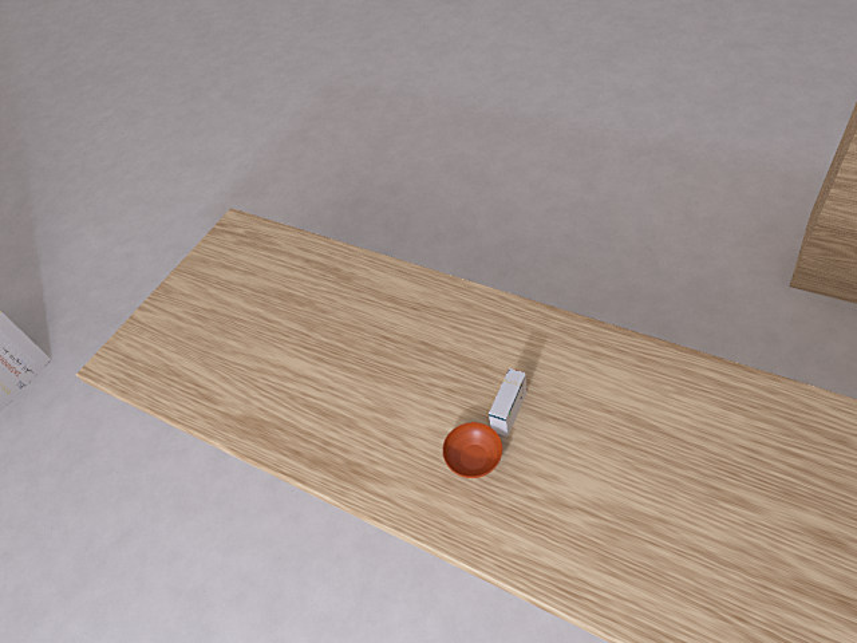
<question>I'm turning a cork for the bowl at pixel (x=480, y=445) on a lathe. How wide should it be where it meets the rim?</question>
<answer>9.4 centimeters</answer>
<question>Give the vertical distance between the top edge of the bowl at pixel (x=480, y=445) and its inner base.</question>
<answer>2.9 centimeters</answer>
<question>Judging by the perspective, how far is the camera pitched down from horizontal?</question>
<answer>52°</answer>
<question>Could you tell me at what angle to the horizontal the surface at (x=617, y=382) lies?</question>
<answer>0°</answer>
